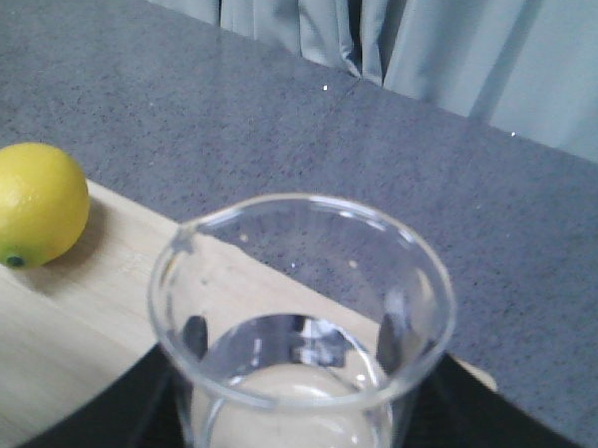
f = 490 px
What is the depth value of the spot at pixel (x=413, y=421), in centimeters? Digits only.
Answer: 9.4
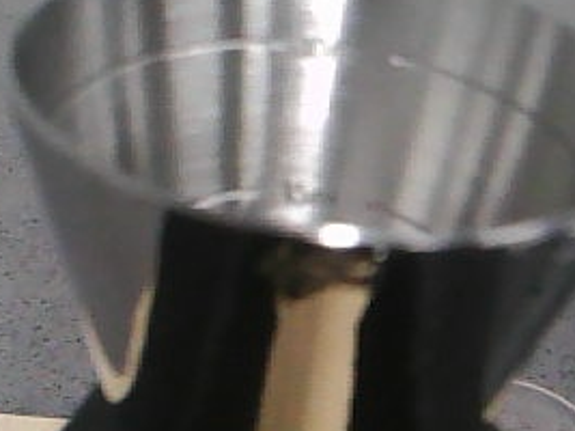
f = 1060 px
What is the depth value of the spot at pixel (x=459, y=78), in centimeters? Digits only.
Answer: 10.0
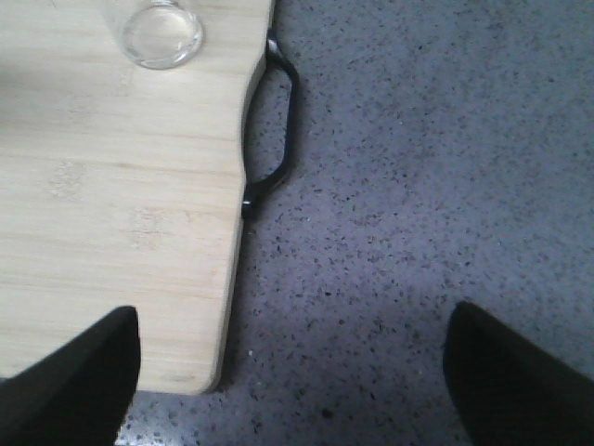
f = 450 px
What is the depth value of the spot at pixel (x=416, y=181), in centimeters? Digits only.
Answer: 24.5
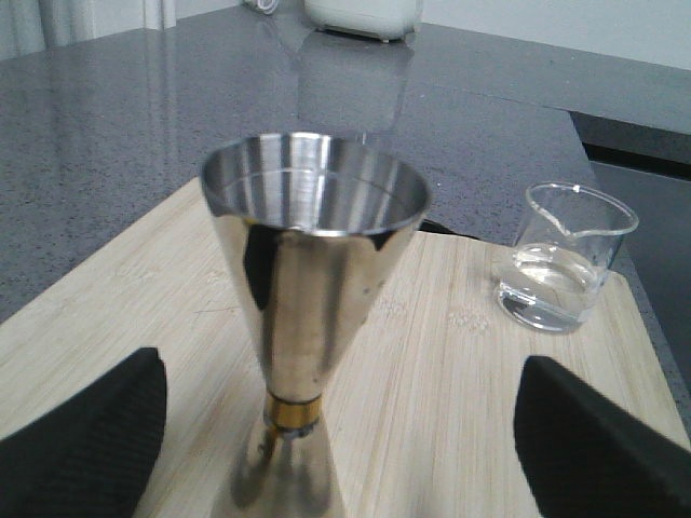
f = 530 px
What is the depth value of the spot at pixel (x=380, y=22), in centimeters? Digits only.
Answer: 88.6
